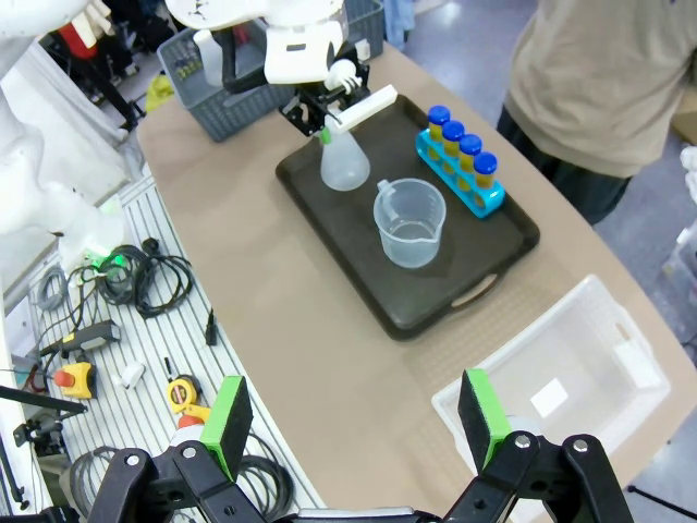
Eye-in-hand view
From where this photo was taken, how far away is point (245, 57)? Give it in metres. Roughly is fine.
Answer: 0.86 m.
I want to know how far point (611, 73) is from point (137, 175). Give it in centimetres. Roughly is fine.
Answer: approx 219 cm
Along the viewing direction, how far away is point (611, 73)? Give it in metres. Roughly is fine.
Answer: Looks like 0.47 m.
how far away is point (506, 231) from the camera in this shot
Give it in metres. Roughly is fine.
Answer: Approximately 0.60 m.
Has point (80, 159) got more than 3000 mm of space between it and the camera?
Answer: No.
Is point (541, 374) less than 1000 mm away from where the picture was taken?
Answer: Yes.
